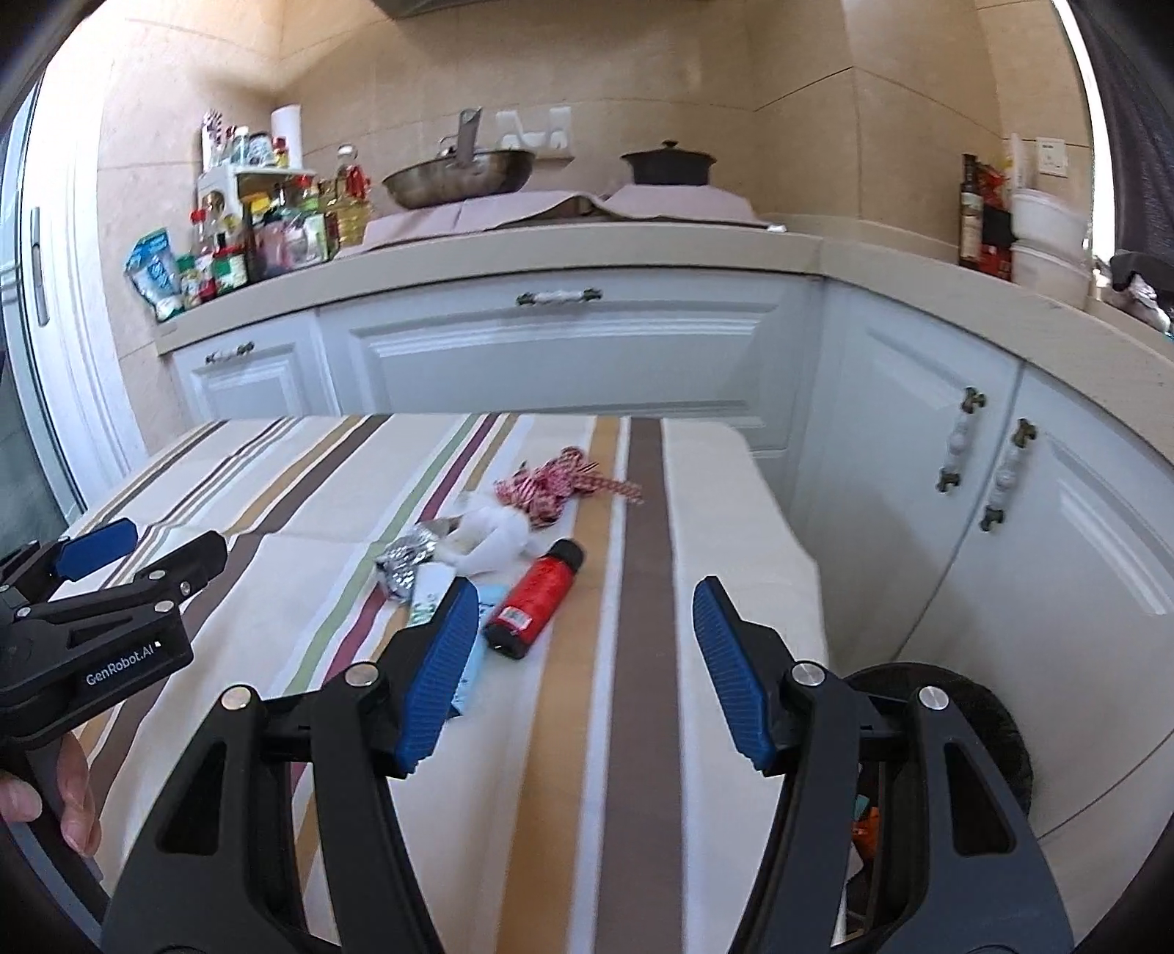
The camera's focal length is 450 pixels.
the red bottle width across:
0.023 m
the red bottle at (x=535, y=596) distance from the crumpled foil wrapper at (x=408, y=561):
0.077 m
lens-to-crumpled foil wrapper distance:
0.231 m
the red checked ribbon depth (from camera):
0.286 m
